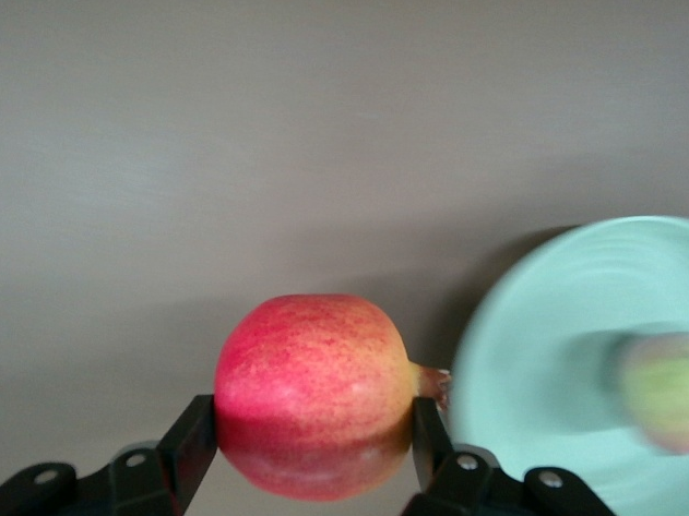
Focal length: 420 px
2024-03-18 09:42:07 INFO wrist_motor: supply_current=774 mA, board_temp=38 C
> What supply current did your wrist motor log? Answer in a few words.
774 mA
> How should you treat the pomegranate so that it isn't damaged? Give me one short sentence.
Use a gentle, even grip around its round body and avoid squeezing hard or catching the crown.
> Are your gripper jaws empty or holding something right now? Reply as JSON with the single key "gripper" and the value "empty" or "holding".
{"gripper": "holding"}
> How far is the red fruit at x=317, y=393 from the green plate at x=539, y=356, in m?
0.221 m
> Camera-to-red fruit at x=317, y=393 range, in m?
0.123 m
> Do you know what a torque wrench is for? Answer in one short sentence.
A torque wrench is used to tighten a bolt or nut to a specific torque.
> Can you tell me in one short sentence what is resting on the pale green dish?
A blurry, round yellow-green and pinkish fruit is resting on the pale green dish.
